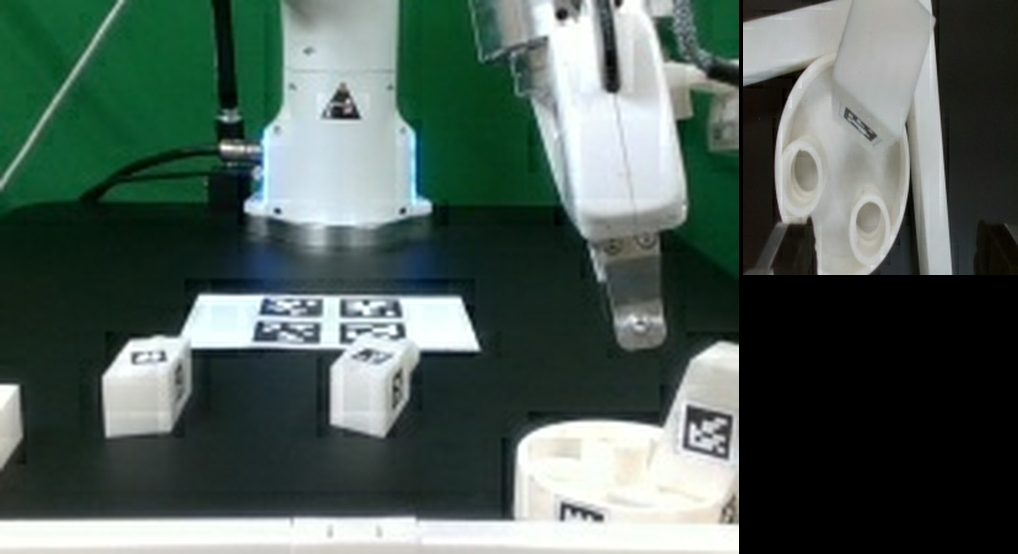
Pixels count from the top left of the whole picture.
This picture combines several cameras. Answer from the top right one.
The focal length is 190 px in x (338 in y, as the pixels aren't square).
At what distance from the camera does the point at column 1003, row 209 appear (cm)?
roughly 20.2cm

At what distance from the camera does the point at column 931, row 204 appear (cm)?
roughly 15.8cm

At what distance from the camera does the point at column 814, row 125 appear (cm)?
roughly 16.2cm

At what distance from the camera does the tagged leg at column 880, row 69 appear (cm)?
roughly 9.0cm

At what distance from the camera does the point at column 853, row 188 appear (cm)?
roughly 16.9cm

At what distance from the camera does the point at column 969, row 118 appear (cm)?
roughly 19.1cm

